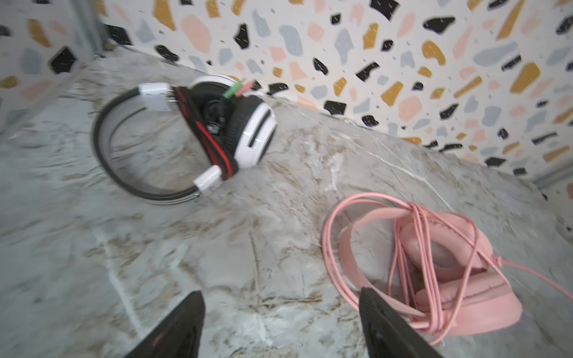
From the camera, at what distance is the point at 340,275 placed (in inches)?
11.11

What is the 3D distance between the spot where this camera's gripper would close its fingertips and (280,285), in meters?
0.18

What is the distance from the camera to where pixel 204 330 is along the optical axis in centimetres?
21.4

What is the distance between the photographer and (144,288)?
0.720ft

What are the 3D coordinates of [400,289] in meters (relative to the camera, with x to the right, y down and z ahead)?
(0.177, 0.141, 0.301)

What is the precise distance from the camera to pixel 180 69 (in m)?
0.42

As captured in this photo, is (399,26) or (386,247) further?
(399,26)

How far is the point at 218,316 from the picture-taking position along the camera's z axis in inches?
8.82

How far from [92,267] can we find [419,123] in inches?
26.51

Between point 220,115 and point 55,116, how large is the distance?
0.830 ft

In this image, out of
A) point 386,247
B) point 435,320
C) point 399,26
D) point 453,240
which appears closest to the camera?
point 435,320

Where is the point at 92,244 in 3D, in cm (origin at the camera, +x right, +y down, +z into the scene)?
(-21.5, 5.9, 22.8)

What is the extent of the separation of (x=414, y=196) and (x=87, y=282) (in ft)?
1.72

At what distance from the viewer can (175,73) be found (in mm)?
413

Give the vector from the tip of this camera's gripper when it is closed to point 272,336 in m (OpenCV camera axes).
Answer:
(-0.011, 0.106, 0.134)

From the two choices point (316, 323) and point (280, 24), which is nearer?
point (316, 323)

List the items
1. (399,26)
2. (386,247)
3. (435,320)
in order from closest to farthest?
(435,320), (386,247), (399,26)

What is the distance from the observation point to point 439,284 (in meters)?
0.26

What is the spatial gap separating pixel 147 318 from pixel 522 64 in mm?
670

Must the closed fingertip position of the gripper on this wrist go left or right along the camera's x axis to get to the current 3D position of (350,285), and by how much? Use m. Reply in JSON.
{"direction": "right", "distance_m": 0.096}

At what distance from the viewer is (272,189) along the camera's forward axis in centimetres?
33.0

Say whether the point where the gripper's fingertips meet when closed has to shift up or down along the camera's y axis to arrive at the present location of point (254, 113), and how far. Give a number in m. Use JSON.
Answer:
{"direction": "up", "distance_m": 0.141}

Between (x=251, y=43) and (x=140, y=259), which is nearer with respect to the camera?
(x=140, y=259)

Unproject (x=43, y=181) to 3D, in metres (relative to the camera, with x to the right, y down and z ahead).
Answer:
(-0.295, -0.008, 0.248)

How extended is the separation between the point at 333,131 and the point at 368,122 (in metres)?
0.14

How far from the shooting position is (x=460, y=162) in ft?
1.75

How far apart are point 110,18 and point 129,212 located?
1.318ft
